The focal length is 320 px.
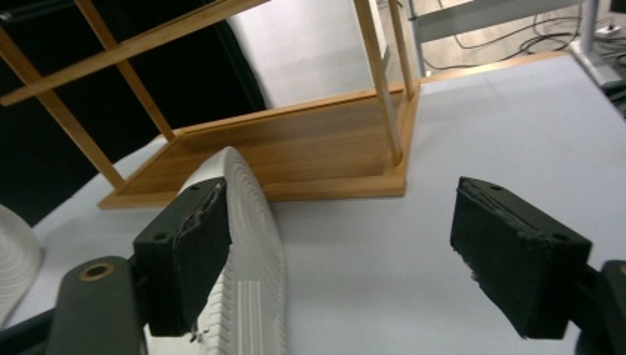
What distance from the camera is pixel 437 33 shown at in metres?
1.669

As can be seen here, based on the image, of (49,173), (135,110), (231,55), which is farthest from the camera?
(231,55)

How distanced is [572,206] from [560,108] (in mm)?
136

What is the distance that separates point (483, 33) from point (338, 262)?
2.492m

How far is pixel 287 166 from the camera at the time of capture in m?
0.393

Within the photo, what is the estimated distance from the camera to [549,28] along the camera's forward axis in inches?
75.19

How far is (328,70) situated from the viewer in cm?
195.9

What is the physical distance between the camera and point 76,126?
0.482m

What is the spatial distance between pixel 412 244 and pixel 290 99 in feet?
6.500

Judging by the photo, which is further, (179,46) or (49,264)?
(179,46)

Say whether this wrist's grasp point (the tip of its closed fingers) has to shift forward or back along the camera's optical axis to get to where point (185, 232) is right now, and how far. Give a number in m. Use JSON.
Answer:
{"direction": "back", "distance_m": 0.040}

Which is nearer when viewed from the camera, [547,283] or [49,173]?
[547,283]

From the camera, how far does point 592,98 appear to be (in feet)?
1.006

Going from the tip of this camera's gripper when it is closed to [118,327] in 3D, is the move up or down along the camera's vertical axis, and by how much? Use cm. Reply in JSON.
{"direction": "down", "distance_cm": 1.7}

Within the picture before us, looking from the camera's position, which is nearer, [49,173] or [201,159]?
[201,159]

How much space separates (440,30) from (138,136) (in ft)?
5.209

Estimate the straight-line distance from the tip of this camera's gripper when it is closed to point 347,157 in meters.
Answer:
0.253

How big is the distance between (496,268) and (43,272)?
0.511 metres

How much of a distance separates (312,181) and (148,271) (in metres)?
0.284

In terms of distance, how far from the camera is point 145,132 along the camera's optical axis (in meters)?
1.503

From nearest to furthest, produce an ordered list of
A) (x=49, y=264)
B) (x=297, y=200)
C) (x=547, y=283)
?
(x=547, y=283) → (x=297, y=200) → (x=49, y=264)

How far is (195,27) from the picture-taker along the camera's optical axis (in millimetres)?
245

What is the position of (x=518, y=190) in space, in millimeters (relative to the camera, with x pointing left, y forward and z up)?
(-162, 250, -10)

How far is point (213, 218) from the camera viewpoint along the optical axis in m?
0.088

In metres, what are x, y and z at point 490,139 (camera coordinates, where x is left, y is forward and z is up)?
(-0.172, 0.308, 0.036)

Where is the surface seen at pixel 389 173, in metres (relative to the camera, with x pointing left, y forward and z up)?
(-0.073, 0.305, 0.003)

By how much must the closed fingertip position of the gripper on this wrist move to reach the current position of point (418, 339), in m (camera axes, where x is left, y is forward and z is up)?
(-0.054, 0.078, -0.090)
